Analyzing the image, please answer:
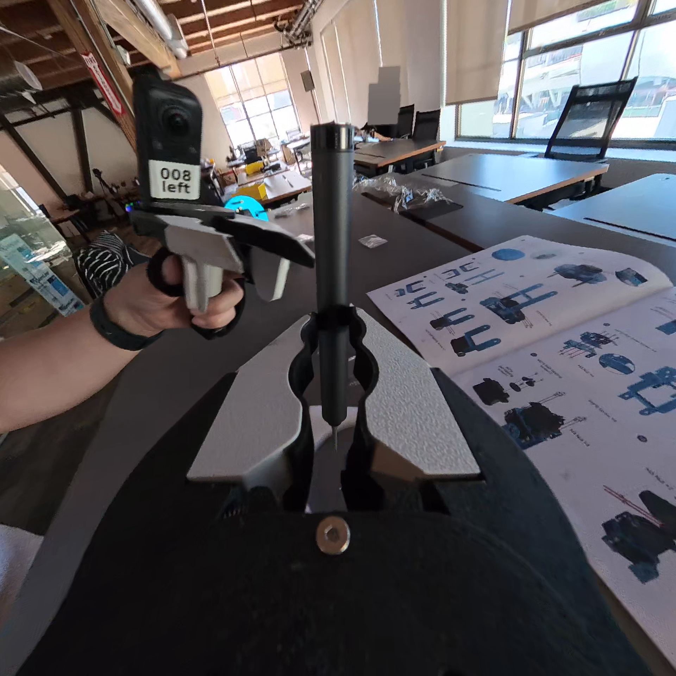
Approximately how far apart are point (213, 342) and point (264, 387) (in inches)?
15.33

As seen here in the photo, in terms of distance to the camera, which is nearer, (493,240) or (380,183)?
(493,240)

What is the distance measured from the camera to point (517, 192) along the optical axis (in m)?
1.608

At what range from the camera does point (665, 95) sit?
241.0cm

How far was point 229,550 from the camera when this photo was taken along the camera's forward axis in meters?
0.048

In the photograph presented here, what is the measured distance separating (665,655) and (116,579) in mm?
241

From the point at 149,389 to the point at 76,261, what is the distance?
178.1 centimetres

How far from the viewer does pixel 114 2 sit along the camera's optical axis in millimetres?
3495

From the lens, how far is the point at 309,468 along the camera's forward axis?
0.787ft

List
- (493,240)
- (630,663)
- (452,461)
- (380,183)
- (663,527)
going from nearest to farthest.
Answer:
(630,663) → (452,461) → (663,527) → (493,240) → (380,183)

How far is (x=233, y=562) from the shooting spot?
4.7 cm

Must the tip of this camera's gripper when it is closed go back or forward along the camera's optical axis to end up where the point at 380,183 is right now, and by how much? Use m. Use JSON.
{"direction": "forward", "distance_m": 0.753}

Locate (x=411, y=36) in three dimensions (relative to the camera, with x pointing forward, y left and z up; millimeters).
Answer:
(4497, -1164, 4782)

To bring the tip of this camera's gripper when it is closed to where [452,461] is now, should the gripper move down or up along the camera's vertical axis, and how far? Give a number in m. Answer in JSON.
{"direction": "down", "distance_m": 0.042}

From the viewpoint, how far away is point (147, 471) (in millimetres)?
65

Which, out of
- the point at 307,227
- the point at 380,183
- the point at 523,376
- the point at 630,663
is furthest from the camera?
the point at 380,183

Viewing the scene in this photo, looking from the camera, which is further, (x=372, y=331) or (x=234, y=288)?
(x=234, y=288)

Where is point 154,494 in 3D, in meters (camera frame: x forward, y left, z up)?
(0.060, 0.039, -0.033)

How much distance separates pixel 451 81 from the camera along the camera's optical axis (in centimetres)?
421.0

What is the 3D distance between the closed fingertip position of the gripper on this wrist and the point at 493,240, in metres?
0.446

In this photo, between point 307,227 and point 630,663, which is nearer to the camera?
point 630,663

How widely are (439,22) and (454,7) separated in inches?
8.72

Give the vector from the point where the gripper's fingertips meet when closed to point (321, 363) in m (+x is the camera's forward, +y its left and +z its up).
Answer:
(0.006, 0.008, -0.028)

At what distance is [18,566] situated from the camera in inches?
9.85

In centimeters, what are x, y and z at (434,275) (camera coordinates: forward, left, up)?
(44.0, -14.9, 9.7)

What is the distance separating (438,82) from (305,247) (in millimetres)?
5891

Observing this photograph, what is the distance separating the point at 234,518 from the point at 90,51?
4.328m
